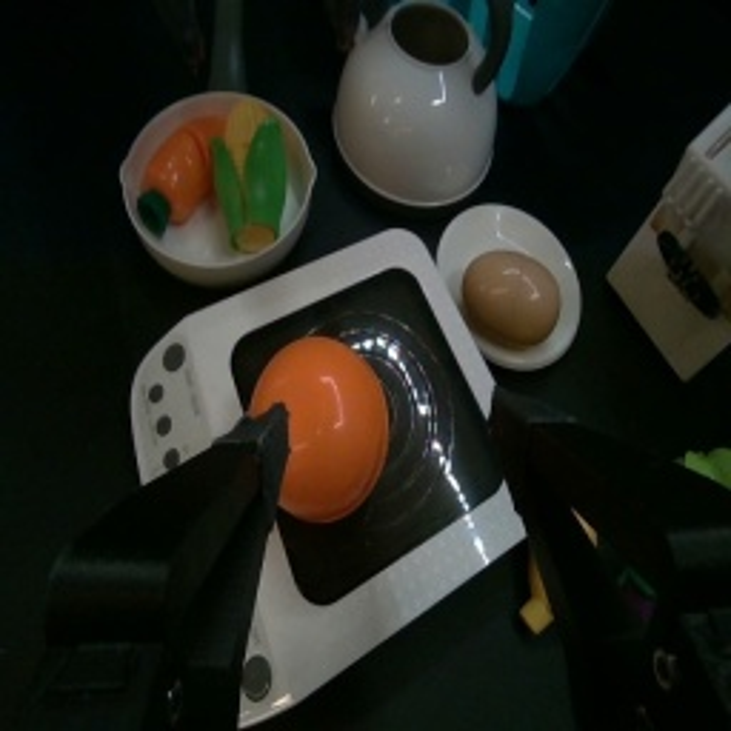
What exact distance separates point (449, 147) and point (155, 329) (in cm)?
22.1

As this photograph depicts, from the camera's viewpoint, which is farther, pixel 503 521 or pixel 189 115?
pixel 189 115

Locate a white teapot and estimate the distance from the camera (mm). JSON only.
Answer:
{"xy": [424, 104], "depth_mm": 309}

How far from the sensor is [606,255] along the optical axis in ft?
1.123

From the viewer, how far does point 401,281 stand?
286 millimetres

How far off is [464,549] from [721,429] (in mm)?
199

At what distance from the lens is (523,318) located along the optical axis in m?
0.278

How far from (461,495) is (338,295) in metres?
0.115

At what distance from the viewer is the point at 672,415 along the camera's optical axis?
0.955ft

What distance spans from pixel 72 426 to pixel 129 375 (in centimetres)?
3.7

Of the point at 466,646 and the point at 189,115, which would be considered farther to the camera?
the point at 189,115

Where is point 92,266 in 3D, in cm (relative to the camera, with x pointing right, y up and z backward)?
(-18.4, 5.1, -30.1)

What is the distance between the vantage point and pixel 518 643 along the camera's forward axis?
0.775ft

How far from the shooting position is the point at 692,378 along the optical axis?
0.304m

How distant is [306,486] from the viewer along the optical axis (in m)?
0.187

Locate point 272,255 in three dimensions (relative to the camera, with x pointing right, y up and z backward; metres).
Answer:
(-0.060, 0.054, -0.293)

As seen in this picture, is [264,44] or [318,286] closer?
[318,286]

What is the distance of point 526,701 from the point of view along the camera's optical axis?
0.226 meters
